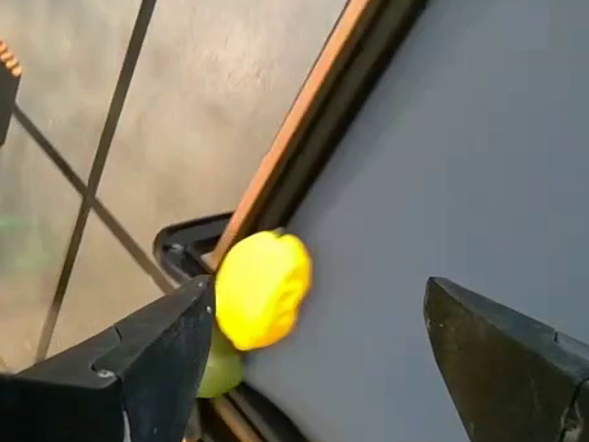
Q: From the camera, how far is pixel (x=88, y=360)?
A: 6.1 centimeters
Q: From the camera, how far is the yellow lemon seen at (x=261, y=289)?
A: 21.3 centimeters
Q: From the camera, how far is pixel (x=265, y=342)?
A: 22.3 centimeters
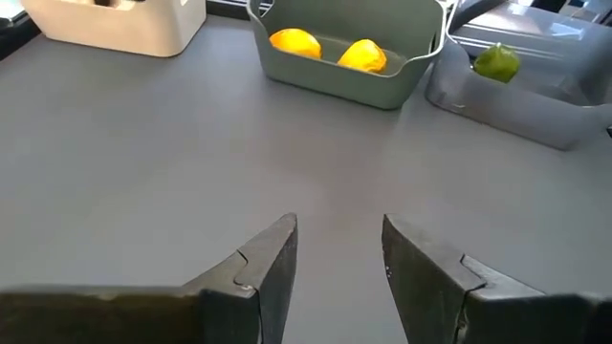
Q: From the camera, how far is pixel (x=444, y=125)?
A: 34.9 centimeters
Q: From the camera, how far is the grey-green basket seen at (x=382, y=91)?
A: 32.7 centimeters
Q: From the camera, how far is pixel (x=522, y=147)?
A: 33.9 centimeters
